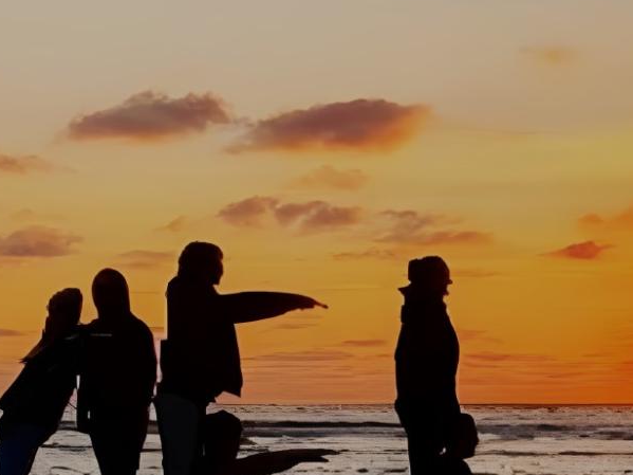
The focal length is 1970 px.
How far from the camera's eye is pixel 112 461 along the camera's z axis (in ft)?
39.7

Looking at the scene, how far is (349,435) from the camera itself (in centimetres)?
5716

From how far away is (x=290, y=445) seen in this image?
2044 inches

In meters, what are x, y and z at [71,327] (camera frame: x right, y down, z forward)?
(-1.46, 0.54, 12.35)

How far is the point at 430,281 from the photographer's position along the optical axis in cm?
1162

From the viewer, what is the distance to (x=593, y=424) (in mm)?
74123

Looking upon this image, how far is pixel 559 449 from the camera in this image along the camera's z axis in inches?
1755

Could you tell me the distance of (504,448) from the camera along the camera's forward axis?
45059 mm

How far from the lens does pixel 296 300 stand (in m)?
11.8

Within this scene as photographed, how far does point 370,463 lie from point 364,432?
82.5 ft

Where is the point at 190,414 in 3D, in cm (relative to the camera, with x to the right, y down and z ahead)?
(-72, 104, 1185)

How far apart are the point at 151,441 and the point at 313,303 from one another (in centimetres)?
4884

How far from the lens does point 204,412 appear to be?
12.1 metres

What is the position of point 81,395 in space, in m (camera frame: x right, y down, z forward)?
(-1.38, 0.94, 12.16)
